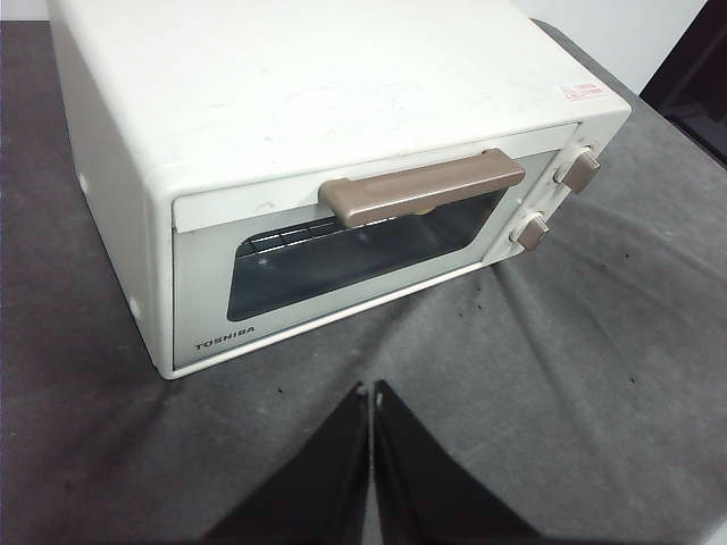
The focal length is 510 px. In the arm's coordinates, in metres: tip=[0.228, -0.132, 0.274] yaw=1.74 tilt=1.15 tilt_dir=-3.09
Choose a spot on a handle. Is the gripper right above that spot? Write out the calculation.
Handle: pixel (365, 201)
Spot straight below the gripper: below the image
Error right in the image ≈ 0.009 m
Error up in the image ≈ 0.136 m
Image right, in the arm's axes = (cos(yaw), sin(yaw)) = (cos(1.74), sin(1.74)) = (-0.168, 0.986)
Image up, in the arm's axes = (-sin(yaw), cos(yaw)) = (-0.986, -0.168)
Move = error right × image right + error up × image up = 0.009 × (-0.168, 0.986) + 0.136 × (-0.986, -0.168) = (-0.136, -0.014) m
Target = tip + move = (0.228, -0.132) + (-0.136, -0.014) = (0.092, -0.146) m
Length of the move = √((-0.136)² + (-0.014)²) = 0.137 m
Lined up (within 0.02 m)? 0.137 ≥ 0.02, so no
